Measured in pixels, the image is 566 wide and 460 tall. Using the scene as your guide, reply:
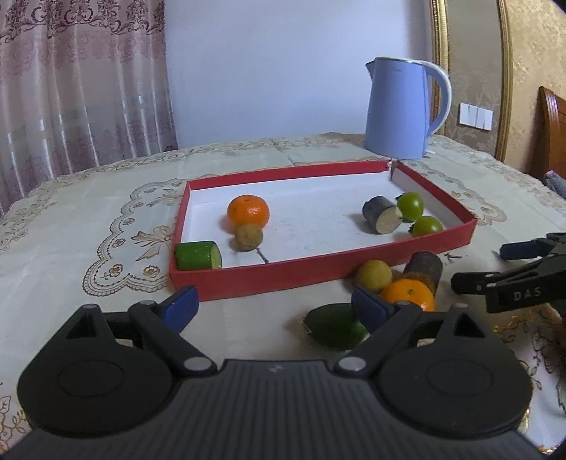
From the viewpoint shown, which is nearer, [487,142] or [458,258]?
[458,258]

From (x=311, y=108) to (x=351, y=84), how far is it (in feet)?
0.706

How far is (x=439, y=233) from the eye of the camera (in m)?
0.214

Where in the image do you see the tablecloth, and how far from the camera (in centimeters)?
(71,226), 30.5 centimeters

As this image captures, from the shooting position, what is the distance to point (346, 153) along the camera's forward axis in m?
0.536

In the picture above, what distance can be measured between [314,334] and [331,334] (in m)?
0.012

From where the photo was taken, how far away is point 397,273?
8.50 inches

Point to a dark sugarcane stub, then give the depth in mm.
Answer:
[426, 266], 176 mm

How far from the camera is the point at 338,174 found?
14.59 inches

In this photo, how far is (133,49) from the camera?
0.849 metres

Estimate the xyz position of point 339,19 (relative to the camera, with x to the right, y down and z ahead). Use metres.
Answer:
(0.262, -0.853, 0.829)

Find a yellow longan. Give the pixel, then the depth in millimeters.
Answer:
(373, 276), 189 millimeters

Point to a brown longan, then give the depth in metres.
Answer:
[248, 237], 0.240 metres

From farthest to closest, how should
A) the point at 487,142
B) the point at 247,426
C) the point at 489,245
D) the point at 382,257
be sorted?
the point at 487,142
the point at 489,245
the point at 382,257
the point at 247,426

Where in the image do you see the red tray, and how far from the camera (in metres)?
(268, 274), 0.191 metres

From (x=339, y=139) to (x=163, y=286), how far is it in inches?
21.87

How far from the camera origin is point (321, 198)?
340mm

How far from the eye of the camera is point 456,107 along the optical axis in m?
0.799

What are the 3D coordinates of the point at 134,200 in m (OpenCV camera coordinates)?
(-0.222, -0.037, 0.367)

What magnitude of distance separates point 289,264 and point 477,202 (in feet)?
1.171

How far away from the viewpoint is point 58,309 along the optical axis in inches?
6.87

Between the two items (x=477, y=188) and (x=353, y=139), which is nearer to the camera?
(x=477, y=188)
